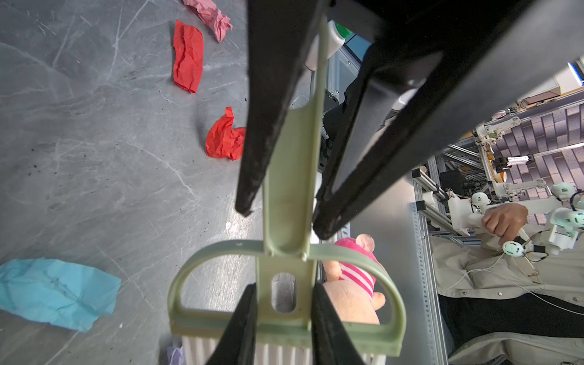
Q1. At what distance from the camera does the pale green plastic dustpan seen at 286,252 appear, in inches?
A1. about 3.1 inches

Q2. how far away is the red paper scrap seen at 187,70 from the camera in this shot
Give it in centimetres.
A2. about 27.3 centimetres

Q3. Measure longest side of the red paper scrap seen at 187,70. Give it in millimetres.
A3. about 84 millimetres

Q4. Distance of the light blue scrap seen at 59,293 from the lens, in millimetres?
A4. about 155 millimetres

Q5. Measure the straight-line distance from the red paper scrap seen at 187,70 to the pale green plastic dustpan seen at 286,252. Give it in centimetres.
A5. about 28.4 centimetres

